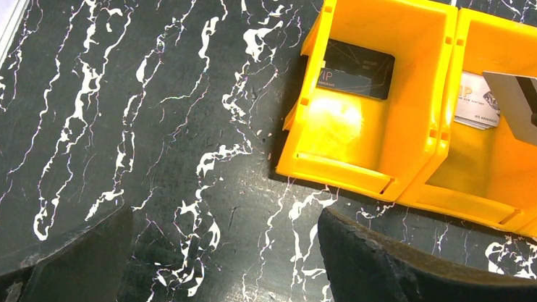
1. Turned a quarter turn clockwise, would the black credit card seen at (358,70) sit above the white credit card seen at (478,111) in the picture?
Yes
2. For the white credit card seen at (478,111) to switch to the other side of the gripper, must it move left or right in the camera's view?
Left
